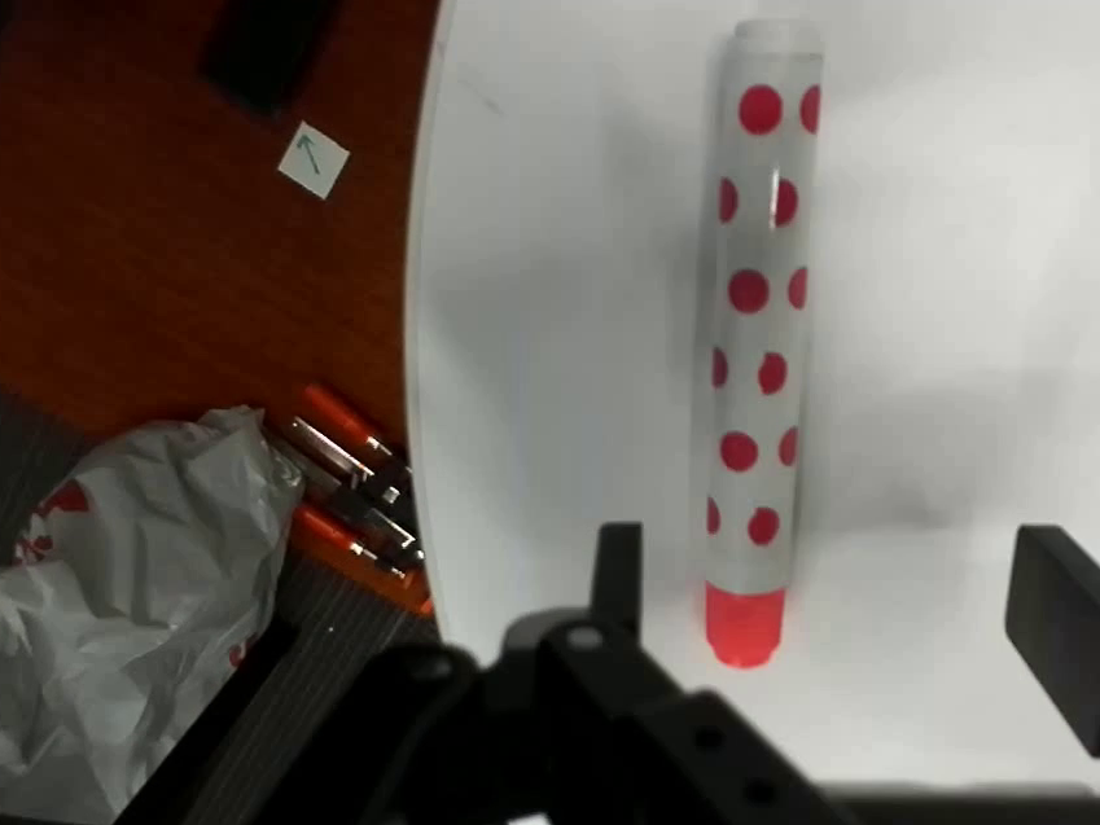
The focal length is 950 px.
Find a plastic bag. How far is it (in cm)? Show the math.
Location: (139, 610)
Edge pixels: (23, 532), (223, 684)
Size in pixels = √((223 − 23)² + (684 − 532)²) = 251 px
True size ≈ 21.3 cm
Distance = focal length × true size ÷ size in pixels = 950 × 21.3 ÷ 251 = 80.6 cm
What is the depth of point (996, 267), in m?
0.183
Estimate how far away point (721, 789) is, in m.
0.087
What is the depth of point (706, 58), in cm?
16.9
